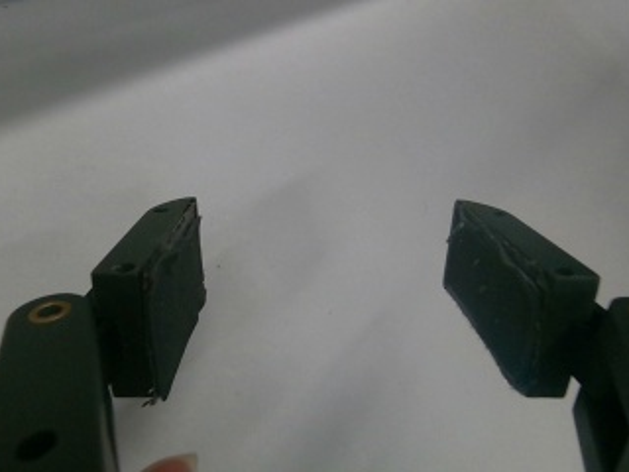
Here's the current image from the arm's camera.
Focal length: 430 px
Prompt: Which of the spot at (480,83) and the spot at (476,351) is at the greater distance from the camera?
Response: The spot at (480,83).

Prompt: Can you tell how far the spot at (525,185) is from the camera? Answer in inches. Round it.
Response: ~8 inches.

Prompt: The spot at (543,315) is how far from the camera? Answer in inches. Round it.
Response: ~3 inches.

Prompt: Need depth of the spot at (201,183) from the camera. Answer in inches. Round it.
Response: ~6 inches.

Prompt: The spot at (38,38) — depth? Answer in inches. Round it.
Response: ~5 inches.

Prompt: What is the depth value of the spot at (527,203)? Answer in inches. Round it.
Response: ~8 inches.

